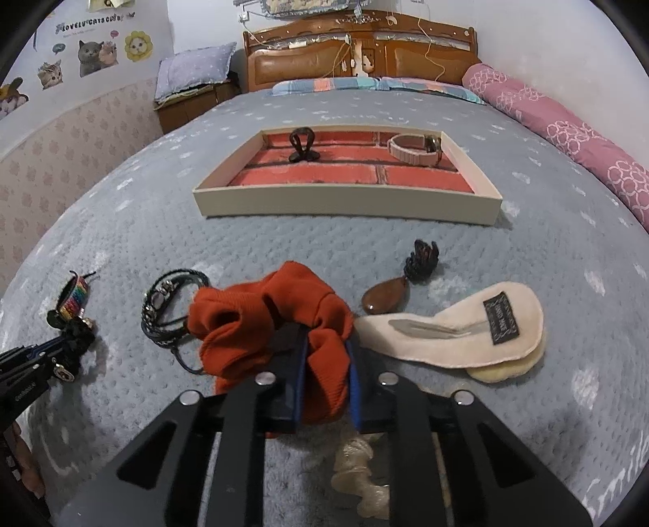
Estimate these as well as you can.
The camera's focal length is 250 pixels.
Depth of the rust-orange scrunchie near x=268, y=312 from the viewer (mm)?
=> 107 mm
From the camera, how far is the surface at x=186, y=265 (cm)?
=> 21 cm
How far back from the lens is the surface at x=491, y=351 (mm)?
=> 105 mm
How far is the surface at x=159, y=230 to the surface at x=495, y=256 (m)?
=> 0.37 m
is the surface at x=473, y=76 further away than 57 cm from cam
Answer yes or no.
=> Yes
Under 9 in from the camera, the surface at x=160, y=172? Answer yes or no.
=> No
